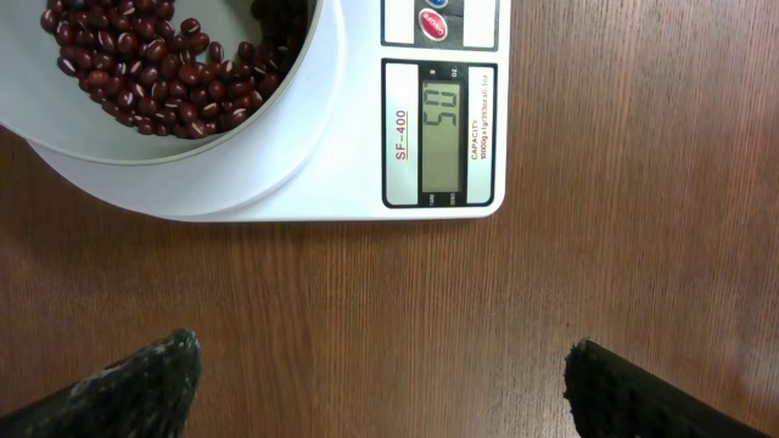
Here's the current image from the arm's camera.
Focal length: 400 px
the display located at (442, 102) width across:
1.9 centimetres.
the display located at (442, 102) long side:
5.2 centimetres.
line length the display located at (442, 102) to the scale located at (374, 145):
3.8 centimetres.
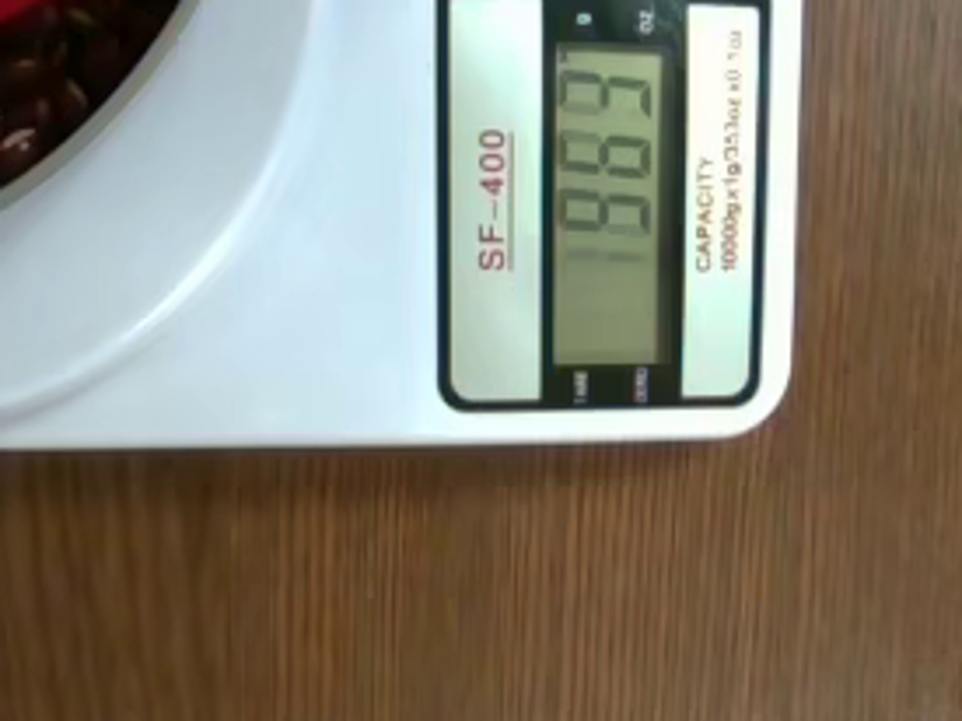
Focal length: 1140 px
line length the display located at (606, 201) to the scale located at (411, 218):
3.3 centimetres.
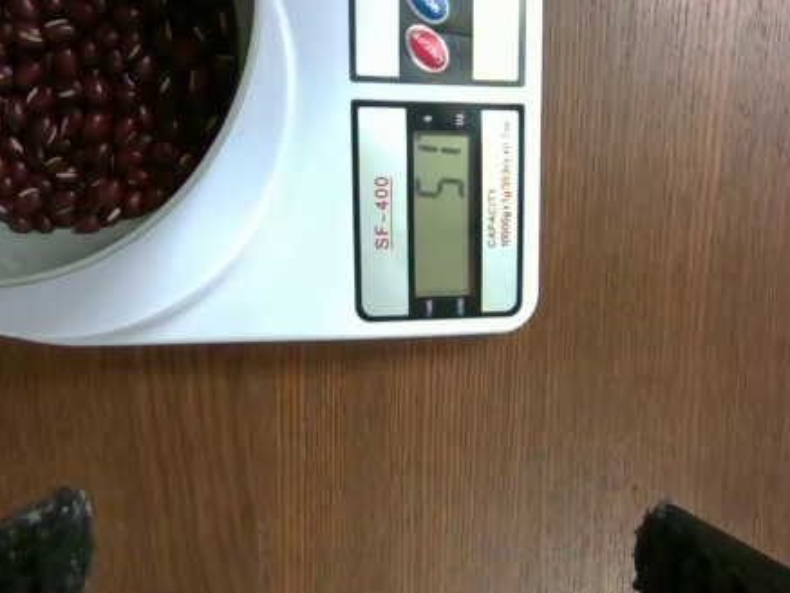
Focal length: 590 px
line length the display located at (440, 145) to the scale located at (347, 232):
4.1 centimetres.
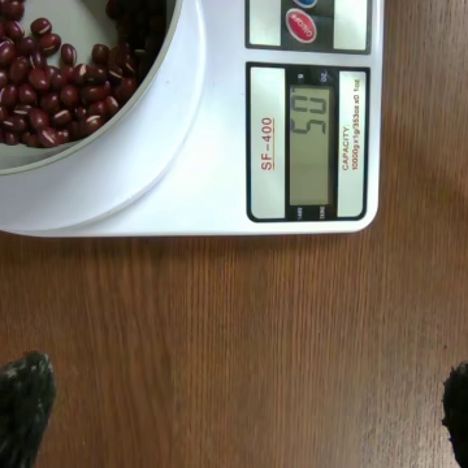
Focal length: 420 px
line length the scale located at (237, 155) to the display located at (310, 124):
3.6 centimetres.
